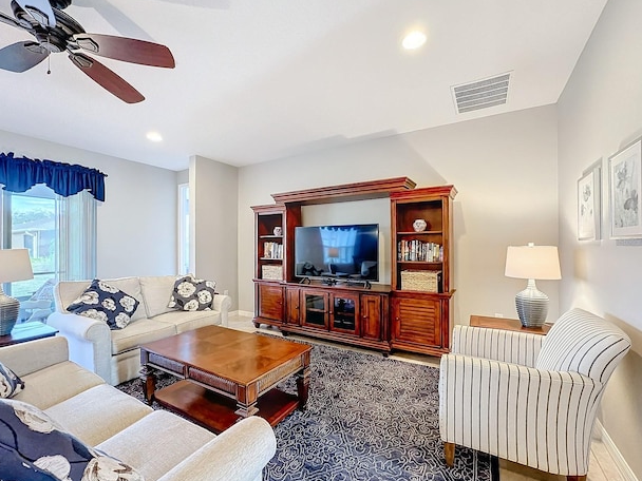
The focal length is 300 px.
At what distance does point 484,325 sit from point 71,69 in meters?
3.94

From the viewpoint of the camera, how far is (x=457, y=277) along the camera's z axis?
11.4 feet

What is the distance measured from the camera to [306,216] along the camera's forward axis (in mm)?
4525

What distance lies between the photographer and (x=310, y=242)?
4094 mm

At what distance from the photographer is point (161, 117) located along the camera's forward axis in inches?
129

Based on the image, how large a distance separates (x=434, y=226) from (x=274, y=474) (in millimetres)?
2875

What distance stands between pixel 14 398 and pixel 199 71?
240 cm

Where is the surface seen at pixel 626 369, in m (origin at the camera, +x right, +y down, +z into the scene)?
(1.66, 0.70, 1.64)

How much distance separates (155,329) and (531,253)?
3.37 m

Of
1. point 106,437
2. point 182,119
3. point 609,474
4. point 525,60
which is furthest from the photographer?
point 182,119

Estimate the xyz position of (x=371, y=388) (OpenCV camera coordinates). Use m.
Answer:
(0.43, 1.27, 2.58)

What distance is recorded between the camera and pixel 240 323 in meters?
4.82

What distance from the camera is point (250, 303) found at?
204 inches

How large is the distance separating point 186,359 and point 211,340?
1.35 feet

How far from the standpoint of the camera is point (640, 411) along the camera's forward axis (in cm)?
147

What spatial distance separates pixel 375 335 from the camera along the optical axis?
3.43 metres

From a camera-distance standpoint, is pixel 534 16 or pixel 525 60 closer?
pixel 534 16

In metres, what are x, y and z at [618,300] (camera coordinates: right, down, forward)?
(1.69, 0.34, 1.71)

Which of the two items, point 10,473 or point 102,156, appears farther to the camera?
point 102,156

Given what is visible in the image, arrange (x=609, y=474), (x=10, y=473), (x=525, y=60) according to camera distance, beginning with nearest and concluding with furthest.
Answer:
1. (x=10, y=473)
2. (x=609, y=474)
3. (x=525, y=60)

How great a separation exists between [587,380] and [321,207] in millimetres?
3438

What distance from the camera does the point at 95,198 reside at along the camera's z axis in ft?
14.3

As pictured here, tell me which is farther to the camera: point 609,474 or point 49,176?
point 49,176
